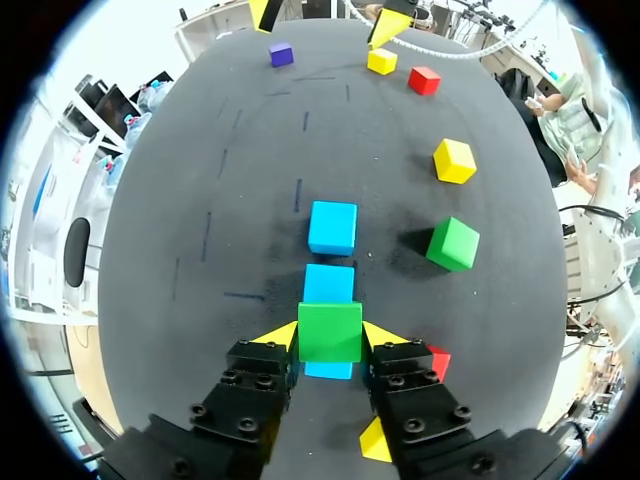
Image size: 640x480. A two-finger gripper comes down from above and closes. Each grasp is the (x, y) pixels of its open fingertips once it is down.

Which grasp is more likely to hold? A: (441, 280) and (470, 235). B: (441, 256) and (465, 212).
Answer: A

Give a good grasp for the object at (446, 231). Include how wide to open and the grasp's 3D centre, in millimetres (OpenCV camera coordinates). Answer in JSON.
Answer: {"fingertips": [[430, 289], [460, 213]], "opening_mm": 75, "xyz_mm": [98, 4, 154]}

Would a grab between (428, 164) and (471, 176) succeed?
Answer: Yes

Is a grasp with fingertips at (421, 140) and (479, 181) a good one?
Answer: Yes

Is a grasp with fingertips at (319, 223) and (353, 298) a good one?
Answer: No

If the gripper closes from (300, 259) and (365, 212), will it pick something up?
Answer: Yes

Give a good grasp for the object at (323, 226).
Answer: [[299, 231], [367, 235]]

